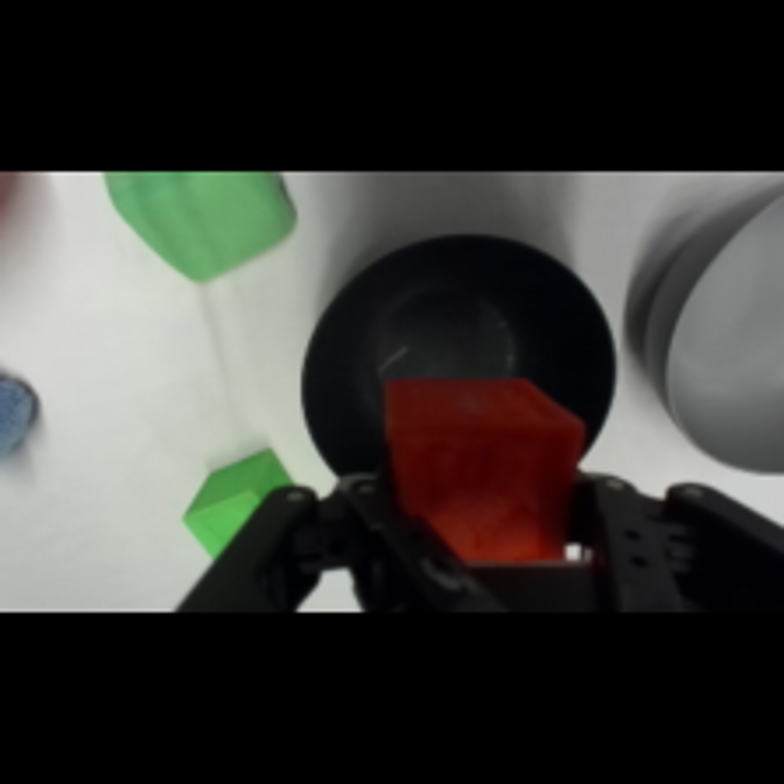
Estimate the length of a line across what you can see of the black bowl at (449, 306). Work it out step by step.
True size ≈ 16.7 cm
Edge pixels: (307, 366), (606, 332)
Size in the image = √((606 − 307)² + (366 − 332)²) = 301 px
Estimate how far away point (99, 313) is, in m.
0.284
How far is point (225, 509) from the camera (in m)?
0.284
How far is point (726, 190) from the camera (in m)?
0.254
